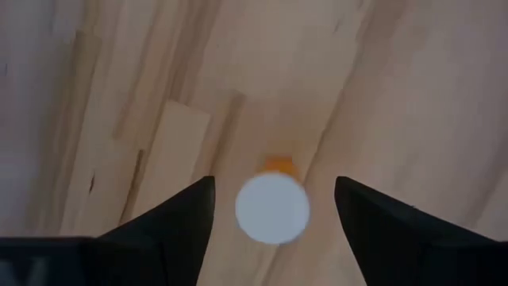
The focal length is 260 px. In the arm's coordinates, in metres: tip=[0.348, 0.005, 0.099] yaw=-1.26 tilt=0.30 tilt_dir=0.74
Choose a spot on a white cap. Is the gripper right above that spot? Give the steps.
White cap: at (272, 201)
Where the gripper would land: (282, 171)
Offset right in the image: about -0.006 m
Offset up in the image: about -0.018 m
Image right, in the arm's axes = (cos(yaw), sin(yaw)) = (cos(-1.26), sin(-1.26)) = (0.306, -0.952)
Image up, in the arm's axes = (-sin(yaw), cos(yaw)) = (0.952, 0.306)
Move = offset right * image right + offset up * image up = -0.006 * (0.306, -0.952) + (-0.018) * (0.952, 0.306) = (-0.019, 0.000) m
Target = tip + move = (0.348, 0.005) + (-0.019, 0.000) = (0.329, 0.005) m
Length of the move = sqrt((-0.019)^2 + 0.000^2) = 0.019 m
Lined up (within 0.02 m)? 0.019 < 0.02, so yes
